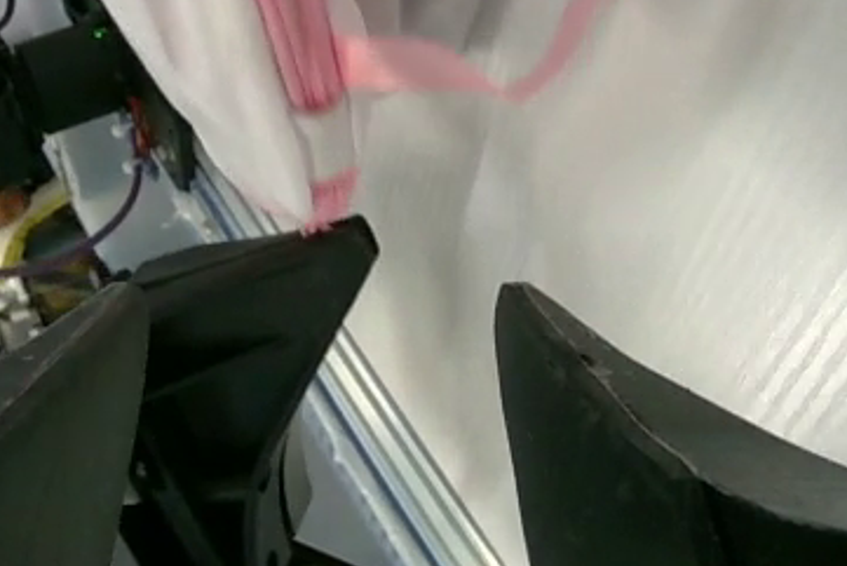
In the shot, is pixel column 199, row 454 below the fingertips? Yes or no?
yes
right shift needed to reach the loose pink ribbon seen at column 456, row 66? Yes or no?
yes
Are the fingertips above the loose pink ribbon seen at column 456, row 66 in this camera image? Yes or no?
no
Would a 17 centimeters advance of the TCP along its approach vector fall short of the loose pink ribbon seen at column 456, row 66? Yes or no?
no
